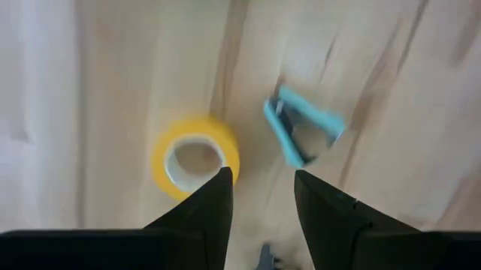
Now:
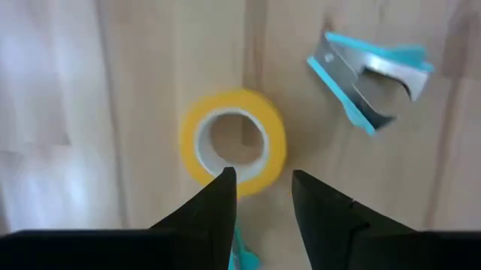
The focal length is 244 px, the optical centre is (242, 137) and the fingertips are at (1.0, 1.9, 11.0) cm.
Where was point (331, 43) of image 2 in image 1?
[282, 97]
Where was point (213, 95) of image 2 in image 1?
[183, 120]
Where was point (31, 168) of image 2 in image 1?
out of view
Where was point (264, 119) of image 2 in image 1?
[223, 146]
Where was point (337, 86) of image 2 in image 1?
[281, 130]
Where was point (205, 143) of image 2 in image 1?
[172, 159]
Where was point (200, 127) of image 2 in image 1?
[171, 146]
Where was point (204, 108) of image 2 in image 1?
[176, 131]
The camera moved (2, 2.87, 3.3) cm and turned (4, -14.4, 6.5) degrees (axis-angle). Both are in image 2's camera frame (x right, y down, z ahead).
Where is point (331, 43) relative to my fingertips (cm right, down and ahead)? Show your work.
Same point in image 1: (282, 97)
Lens distortion: small
With the camera's turn undone = (282, 97) rotated by (-4, 14.4, -6.5) degrees = (344, 104)
Disparity in y = 104 − 43 = 61 px
Pixels from centre = 104 − 137 = -33 px
Depth = (focal length × move down − pixels from centre × move ahead) ÷ disparity = (244 × 2.87 − (-33) × 3.3) ÷ 61 = (700.28 − (-108.9)) ÷ 61 = 809.18 ÷ 61 = 13.3 cm
Right of the camera = (x − centre x) × depth ÷ focal length = (331 − 242) × 13.3 ÷ 244 = 4.9 cm
Down from the camera = (y − centre y) × depth ÷ focal length = (43 − 137) × 13.3 ÷ 244 = -5.1 cm
Offset = (right, down, depth) − fingertips = (4.9, -5.1, 13.3) − (1.0, 1.9, 11.0) = (3.9, -7.0, 2.3) cm
Between the fingers? no
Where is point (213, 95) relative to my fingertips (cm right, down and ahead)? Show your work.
Same point in image 1: (183, 120)
Lens distortion: small
With the camera's turn undone = (183, 120) rotated by (-4, 14.4, -6.5) degrees = (245, 141)
Disparity in y = 141 − 95 = 46 px
Pixels from centre = 141 − 137 = 4 px
Depth = (focal length × move down − pixels from centre × move ahead) ÷ disparity = (244 × 2.87 − 4 × 3.3) ÷ 46 = (700.28 − 13.2) ÷ 46 = 687.08 ÷ 46 = 14.9 cm
Right of the camera = (x − centre x) × depth ÷ focal length = (213 − 242) × 14.9 ÷ 244 = -1.8 cm
Down from the camera = (y − centre y) × depth ÷ focal length = (95 − 137) × 14.9 ÷ 244 = -2.6 cm
Offset = (right, down, depth) − fingertips = (-1.8, -2.6, 14.9) − (1.0, 1.9, 11.0) = (-2.8, -4.5, 3.9) cm
Between the fingers? no
